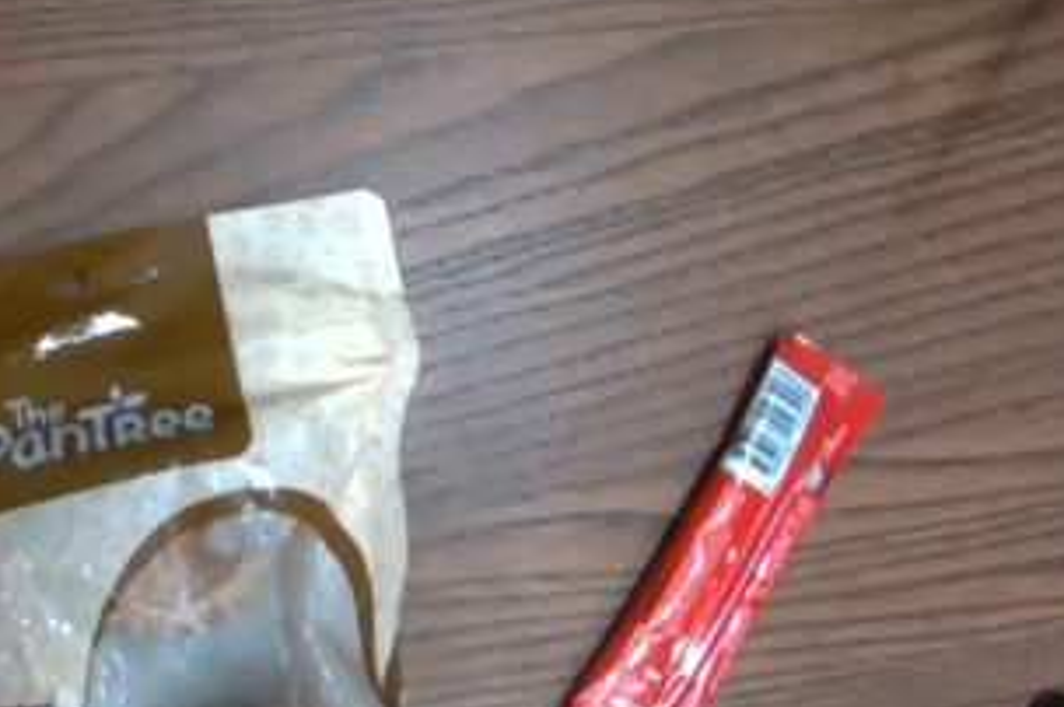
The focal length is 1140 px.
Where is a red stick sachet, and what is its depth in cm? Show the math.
Location: (642, 698)
Endpoints: (634, 597), (732, 653)
Apparent size = √((732 - 634)² + (653 - 597)²) = 113 px
True size ≈ 2.9 cm
Distance from the camera = focal length · true size / apparent size = 1140 · 2.9 / 113 = 29.3 cm
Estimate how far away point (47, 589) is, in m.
0.25
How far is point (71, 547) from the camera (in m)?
0.25
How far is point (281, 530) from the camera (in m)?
0.26
